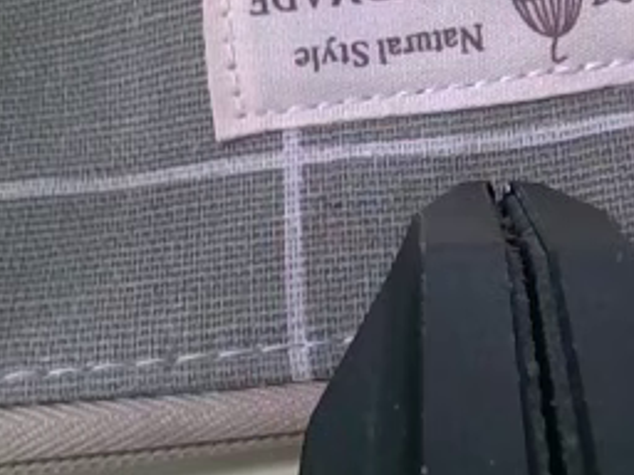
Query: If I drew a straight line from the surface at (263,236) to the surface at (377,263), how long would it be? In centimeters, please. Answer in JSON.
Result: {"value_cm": 1.3}
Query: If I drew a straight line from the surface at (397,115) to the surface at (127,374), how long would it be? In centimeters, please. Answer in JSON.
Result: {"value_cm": 3.9}
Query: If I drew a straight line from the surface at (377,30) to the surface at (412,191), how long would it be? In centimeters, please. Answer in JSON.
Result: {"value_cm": 1.9}
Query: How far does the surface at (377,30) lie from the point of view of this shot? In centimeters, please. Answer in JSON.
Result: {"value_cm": 10.7}
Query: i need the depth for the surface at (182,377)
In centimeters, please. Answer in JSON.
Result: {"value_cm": 10.3}
